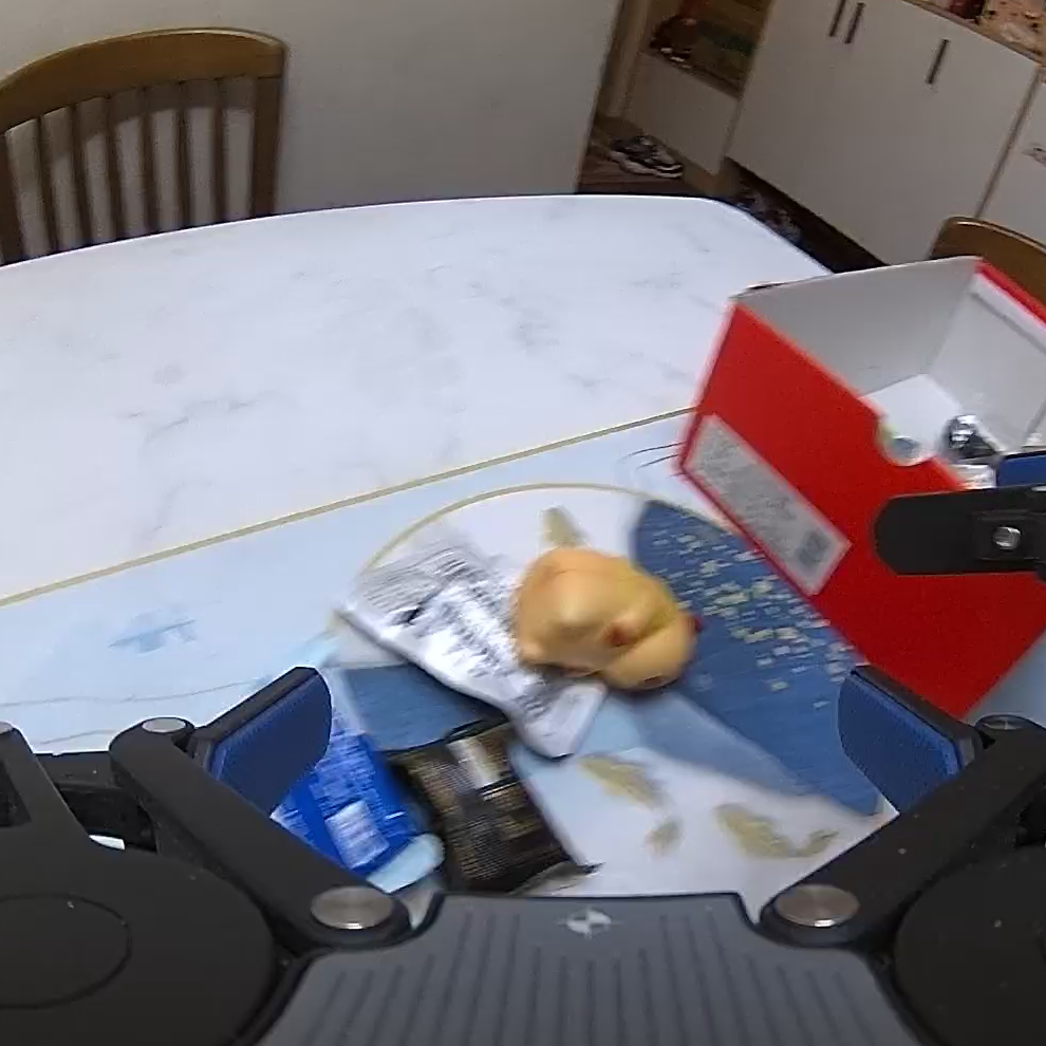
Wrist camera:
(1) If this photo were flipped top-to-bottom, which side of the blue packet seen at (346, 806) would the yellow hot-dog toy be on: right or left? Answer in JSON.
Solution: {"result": "right"}
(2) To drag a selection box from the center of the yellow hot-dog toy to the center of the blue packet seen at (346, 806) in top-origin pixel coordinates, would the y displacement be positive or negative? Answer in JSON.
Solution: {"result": "positive"}
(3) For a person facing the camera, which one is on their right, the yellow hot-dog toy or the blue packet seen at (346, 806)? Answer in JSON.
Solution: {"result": "the blue packet"}
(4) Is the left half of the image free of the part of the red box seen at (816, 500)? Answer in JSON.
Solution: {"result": "yes"}
